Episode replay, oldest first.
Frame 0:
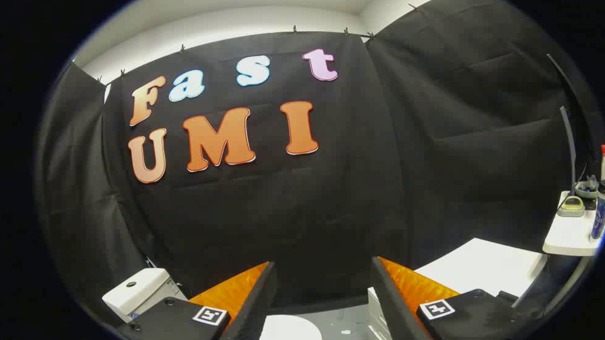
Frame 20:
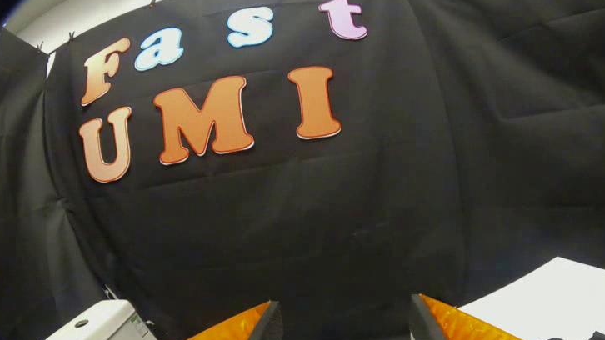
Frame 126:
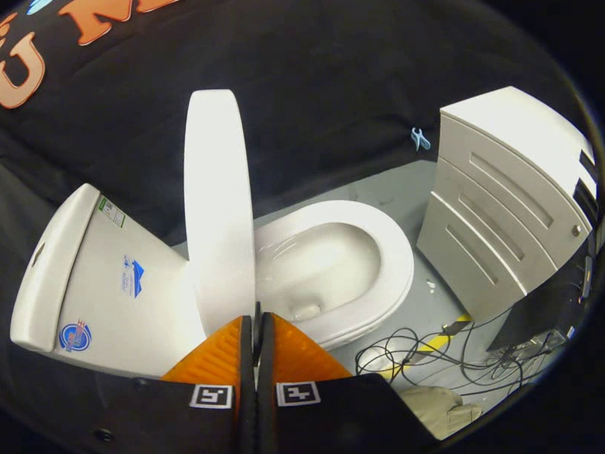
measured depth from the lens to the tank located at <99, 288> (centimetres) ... 27.3
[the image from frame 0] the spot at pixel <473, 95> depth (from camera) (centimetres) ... 67.6
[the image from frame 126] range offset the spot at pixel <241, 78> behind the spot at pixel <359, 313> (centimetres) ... 27.8
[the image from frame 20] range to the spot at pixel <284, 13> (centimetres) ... 110.3
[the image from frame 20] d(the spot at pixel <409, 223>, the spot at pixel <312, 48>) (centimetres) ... 99.1
